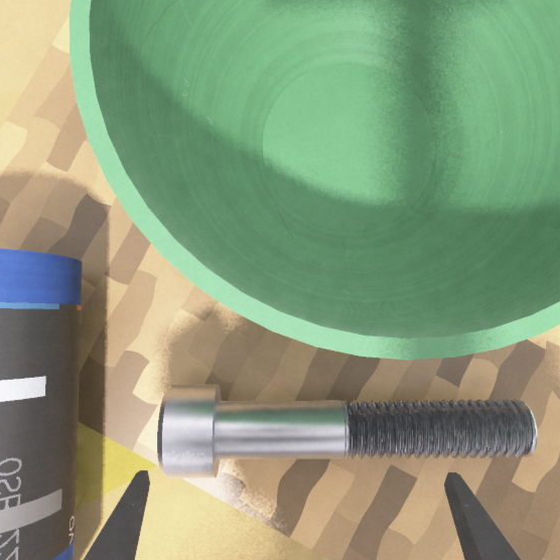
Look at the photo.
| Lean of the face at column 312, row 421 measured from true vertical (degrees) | 63 |
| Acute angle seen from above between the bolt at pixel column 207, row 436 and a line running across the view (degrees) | 0 |
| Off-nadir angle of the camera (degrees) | 5 |
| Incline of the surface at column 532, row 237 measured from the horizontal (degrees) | 67 |
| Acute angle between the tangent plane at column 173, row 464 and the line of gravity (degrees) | 58 |
